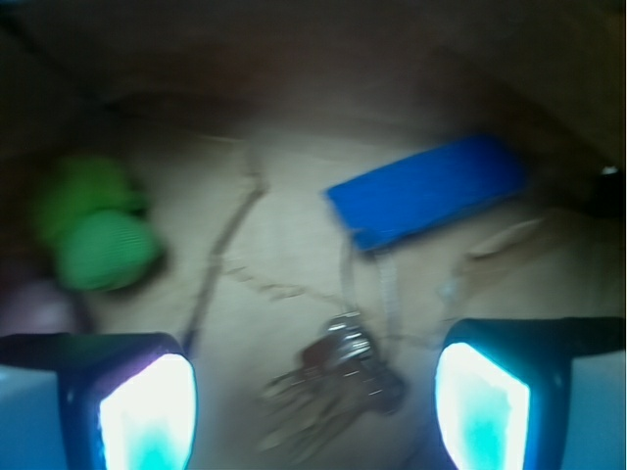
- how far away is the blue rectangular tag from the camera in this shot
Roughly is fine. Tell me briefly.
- The camera is 12 centimetres from the blue rectangular tag.
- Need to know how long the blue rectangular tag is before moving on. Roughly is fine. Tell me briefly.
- It's about 7 centimetres long.
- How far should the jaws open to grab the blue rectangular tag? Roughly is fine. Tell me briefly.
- 3 centimetres, roughly.
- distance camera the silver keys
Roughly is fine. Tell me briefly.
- Its depth is about 13 centimetres.
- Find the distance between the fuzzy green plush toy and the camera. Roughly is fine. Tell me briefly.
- I'd estimate 12 centimetres.
